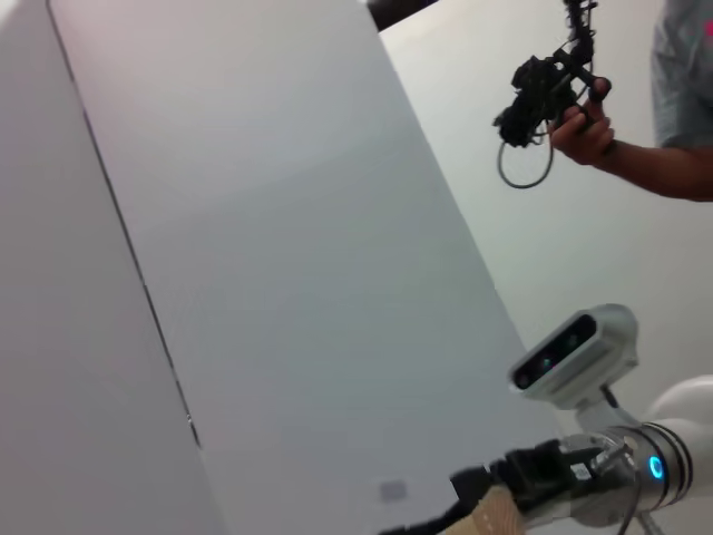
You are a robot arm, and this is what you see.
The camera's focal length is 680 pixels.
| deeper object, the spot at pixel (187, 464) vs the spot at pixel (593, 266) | the spot at pixel (593, 266) |
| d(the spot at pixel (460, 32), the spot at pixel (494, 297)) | 1.46 m |
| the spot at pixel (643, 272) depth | 1.84 m |
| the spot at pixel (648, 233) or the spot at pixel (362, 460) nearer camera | the spot at pixel (362, 460) |
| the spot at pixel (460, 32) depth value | 2.04 m |
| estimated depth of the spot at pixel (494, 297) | 0.80 m |
